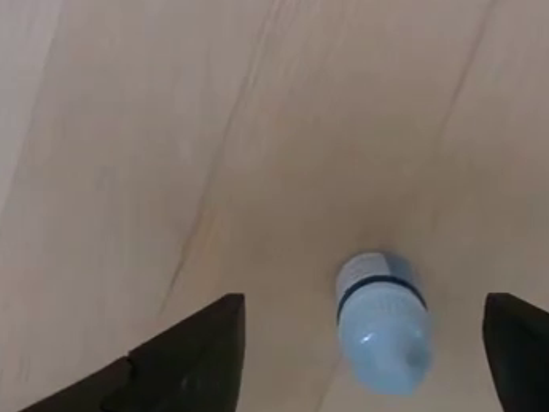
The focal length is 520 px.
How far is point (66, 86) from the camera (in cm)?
12.7
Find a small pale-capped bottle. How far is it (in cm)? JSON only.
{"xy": [382, 320], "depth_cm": 10.1}
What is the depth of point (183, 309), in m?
0.137
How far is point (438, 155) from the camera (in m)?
0.126
